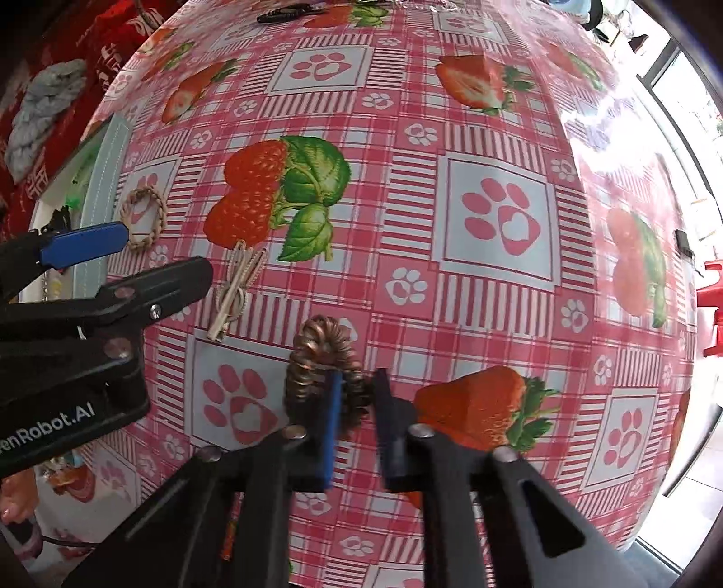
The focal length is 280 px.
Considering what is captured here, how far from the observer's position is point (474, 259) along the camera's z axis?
0.417 feet

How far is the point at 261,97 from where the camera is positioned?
15.5cm

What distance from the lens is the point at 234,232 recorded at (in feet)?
0.47

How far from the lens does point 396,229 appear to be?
0.13 meters

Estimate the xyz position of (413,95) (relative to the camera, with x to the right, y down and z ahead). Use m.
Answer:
(0.039, -0.142, 0.142)

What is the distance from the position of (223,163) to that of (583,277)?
9.16 inches

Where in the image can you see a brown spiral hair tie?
(316,357)

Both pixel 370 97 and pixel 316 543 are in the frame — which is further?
pixel 370 97

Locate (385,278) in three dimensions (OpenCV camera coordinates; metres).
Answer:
(0.015, -0.015, 0.132)

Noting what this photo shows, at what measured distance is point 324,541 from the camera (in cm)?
11.9

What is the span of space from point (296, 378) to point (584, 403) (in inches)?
6.18

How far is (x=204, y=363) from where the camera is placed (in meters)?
0.14

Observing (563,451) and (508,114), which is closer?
(563,451)

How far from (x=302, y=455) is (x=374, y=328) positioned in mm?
71

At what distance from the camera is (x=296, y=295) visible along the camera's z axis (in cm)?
13.5

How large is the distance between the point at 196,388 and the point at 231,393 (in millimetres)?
25

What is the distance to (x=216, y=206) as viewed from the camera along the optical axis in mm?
147
